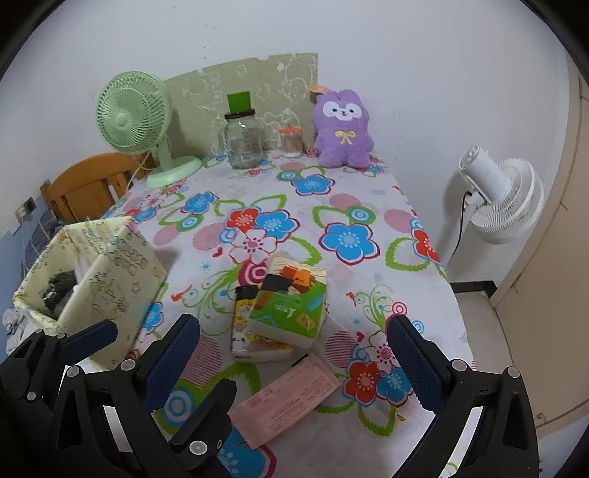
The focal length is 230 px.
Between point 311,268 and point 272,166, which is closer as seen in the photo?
point 311,268

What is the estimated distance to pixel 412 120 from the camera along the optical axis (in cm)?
50.1

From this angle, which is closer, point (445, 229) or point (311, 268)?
point (311, 268)

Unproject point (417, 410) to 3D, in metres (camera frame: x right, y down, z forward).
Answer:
(0.107, 0.136, 0.136)

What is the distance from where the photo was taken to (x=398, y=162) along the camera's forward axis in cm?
59.7

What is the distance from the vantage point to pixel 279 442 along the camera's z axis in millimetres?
132

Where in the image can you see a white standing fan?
(504,199)

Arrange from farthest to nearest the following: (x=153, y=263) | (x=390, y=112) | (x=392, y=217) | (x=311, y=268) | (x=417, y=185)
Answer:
1. (x=417, y=185)
2. (x=390, y=112)
3. (x=392, y=217)
4. (x=153, y=263)
5. (x=311, y=268)

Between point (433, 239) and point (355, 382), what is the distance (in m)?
0.805

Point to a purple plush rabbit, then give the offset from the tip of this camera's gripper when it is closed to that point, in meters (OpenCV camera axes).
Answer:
[344,129], offset (0.114, -0.309, 0.313)

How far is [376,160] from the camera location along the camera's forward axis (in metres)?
0.516

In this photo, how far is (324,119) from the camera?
45.4cm

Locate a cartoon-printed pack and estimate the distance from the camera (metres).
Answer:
[245,331], 0.187 metres

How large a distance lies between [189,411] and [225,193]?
37.9cm

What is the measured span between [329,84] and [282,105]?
14.2 centimetres

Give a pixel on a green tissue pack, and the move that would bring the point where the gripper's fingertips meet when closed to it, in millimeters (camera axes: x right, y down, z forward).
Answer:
[291,305], offset (-2, 6, 45)

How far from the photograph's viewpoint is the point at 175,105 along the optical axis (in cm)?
51.4

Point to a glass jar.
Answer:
[243, 142]

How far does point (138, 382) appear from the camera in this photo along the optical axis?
0.058 meters

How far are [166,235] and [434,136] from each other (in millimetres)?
737

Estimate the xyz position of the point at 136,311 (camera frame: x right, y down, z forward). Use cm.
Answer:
(-17.6, 6.8, 20.5)

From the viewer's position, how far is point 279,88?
1.608ft
